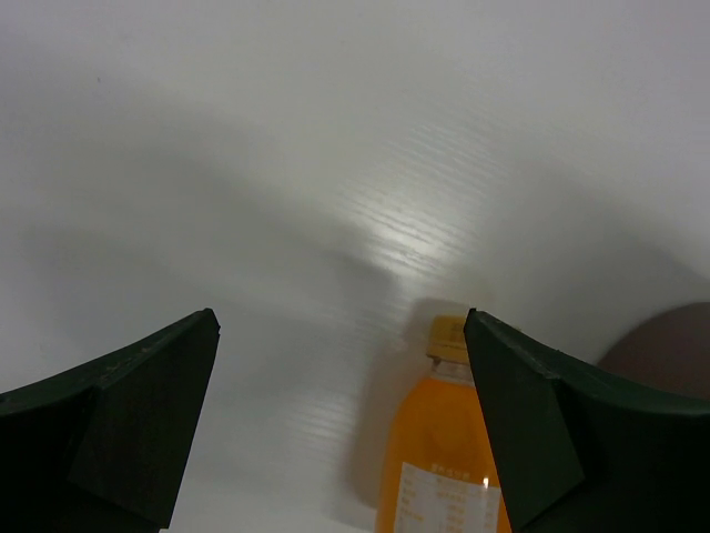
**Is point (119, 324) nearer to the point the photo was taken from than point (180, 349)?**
Nope

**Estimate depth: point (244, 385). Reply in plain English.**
From the lens, point (244, 385) is about 20 cm away.

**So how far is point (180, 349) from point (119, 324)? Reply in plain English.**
The distance from point (180, 349) to point (119, 324) is 9 cm.

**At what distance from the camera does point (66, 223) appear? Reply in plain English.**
Point (66, 223) is at a depth of 18 cm.

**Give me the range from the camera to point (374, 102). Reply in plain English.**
The estimated depth of point (374, 102) from the camera is 19 cm.

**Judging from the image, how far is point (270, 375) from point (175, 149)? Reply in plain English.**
In the real scene, point (270, 375) and point (175, 149) are separated by 11 cm, point to point.

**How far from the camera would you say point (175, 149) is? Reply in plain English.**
In camera coordinates, point (175, 149) has a depth of 19 cm.

